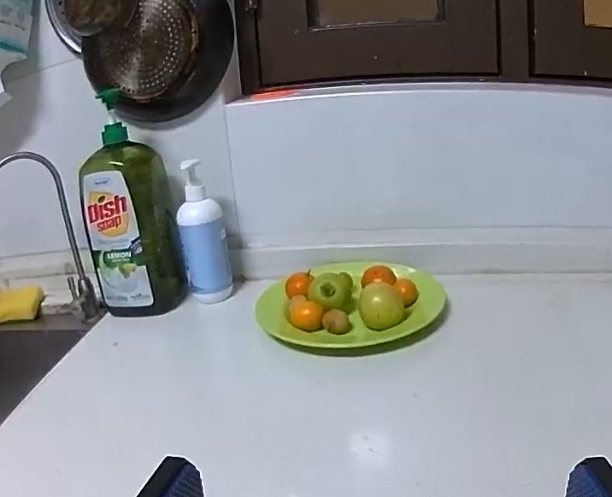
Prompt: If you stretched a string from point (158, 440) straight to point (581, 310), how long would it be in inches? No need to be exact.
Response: approximately 19 in

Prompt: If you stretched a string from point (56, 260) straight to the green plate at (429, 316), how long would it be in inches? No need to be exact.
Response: approximately 25 in

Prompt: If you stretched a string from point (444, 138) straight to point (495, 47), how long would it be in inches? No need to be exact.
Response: approximately 6 in

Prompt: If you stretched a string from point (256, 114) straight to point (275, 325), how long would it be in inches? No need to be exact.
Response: approximately 11 in

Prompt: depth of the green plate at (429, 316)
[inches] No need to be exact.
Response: approximately 22 in

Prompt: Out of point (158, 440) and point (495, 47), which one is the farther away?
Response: point (495, 47)

